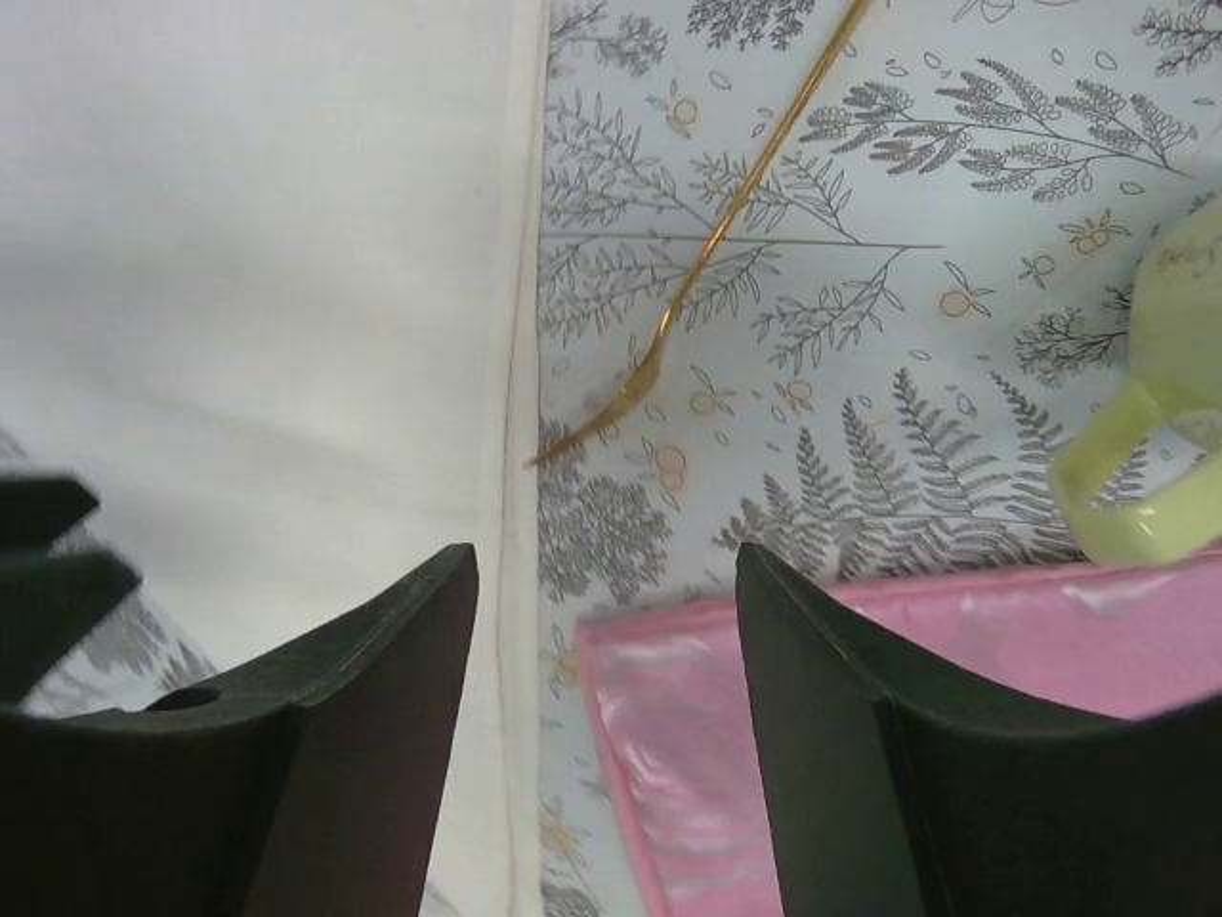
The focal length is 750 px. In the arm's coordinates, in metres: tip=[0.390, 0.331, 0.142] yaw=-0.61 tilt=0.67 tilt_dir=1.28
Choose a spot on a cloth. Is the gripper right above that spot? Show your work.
Cloth: pixel (902, 329)
Spot straight below the gripper: (696, 436)
Offset right in the picture ≈ 0.067 m
Offset up in the picture ≈ 0.039 m
Picture right, in the arm's axes = (cos(yaw), sin(yaw)) = (cos(-0.61), sin(-0.61)) = (0.820, -0.573)
Picture up, in the arm's axes = (-sin(yaw), cos(yaw)) = (0.573, 0.820)
Move = offset right × picture right + offset up × picture up = 0.067 × (0.820, -0.573) + 0.039 × (0.573, 0.820) = (0.077, -0.006) m
Goal = tip + move = (0.390, 0.331) + (0.077, -0.006) = (0.467, 0.325) m
Length of the move = √(0.077² + (-0.006)²) = 0.077 m
Lined up (within 0.02 m)? 0.077 ≥ 0.02, so no
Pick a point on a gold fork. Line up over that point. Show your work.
Gold fork: pixel (642, 381)
Spot straight below the gripper: (696, 436)
Offset right in the picture ≈ -0.020 m
Offset up in the picture ≈ 0.019 m
Picture right, in the arm's axes = (cos(yaw), sin(yaw)) = (cos(-0.61), sin(-0.61)) = (0.820, -0.573)
Picture up, in the arm's axes = (-sin(yaw), cos(yaw)) = (0.573, 0.820)
Move = offset right × picture right + offset up × picture up = -0.020 × (0.820, -0.573) + 0.019 × (0.573, 0.820) = (-0.006, 0.027) m
Goal = tip + move = (0.390, 0.331) + (-0.006, 0.027) = (0.384, 0.358) m
Length of the move = √((-0.006)² + 0.027²) = 0.028 m
Lined up before the move (within 0.02 m)? 0.028 ≥ 0.02, so no
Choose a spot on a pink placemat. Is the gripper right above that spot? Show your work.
Pink placemat: pixel (1114, 640)
Spot straight below the gripper: (696, 436)
Offset right in the picture ≈ 0.138 m
Offset up in the picture ≈ -0.056 m
Picture right, in the arm's axes = (cos(yaw), sin(yaw)) = (cos(-0.61), sin(-0.61)) = (0.820, -0.573)
Picture up, in the arm's axes = (-sin(yaw), cos(yaw)) = (0.573, 0.820)
Move = offset right × picture right + offset up × picture up = 0.138 × (0.820, -0.573) + (-0.056) × (0.573, 0.820) = (0.081, -0.125) m
Goal = tip + move = (0.390, 0.331) + (0.081, -0.125) = (0.471, 0.206) m
Length of the move = √(0.081² + (-0.125)²) = 0.149 m
Lined up (within 0.02 m)? 0.149 ≥ 0.02, so no
